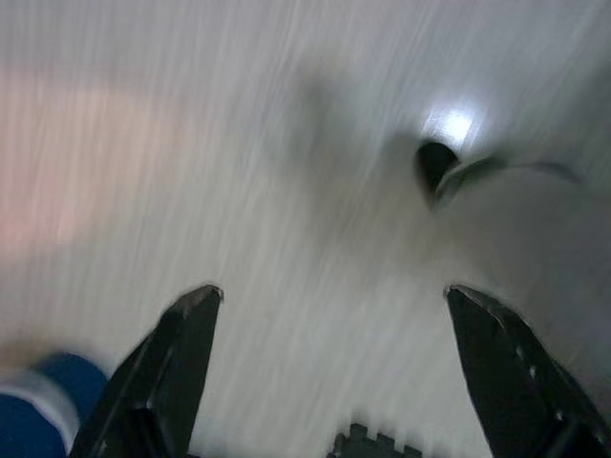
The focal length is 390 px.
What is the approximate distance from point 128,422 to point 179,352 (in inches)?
0.61

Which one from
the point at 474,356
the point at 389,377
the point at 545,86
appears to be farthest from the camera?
the point at 389,377

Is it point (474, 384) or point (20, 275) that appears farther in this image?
point (20, 275)

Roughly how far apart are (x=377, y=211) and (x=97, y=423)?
0.570 meters

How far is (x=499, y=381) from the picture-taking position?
0.272ft

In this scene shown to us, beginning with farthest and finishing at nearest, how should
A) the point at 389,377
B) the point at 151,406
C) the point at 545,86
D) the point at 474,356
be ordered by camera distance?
the point at 389,377 > the point at 545,86 > the point at 474,356 > the point at 151,406

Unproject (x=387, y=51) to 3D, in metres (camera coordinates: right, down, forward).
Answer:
(0.111, -0.249, 0.552)

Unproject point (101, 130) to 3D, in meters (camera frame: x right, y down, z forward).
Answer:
(-0.350, -0.164, 0.658)

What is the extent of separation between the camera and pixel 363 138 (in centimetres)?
58.9

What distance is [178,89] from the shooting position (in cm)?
61.2

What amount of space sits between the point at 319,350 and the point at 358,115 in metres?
0.409

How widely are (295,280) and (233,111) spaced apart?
0.965 feet

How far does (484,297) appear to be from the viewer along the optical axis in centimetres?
9.7

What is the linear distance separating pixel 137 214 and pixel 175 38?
0.297 meters

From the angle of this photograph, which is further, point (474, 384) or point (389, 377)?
point (389, 377)

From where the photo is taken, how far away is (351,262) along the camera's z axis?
0.647 m

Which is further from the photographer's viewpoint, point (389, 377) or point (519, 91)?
point (389, 377)

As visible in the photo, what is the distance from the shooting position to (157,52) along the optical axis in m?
0.600

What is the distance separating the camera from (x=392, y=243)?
0.624 meters

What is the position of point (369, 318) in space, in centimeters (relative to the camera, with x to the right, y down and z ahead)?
(10.5, 15.6, 66.8)

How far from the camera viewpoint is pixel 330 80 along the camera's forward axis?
57.5cm

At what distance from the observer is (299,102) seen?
1.933 ft

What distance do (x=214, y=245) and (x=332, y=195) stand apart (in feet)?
0.732
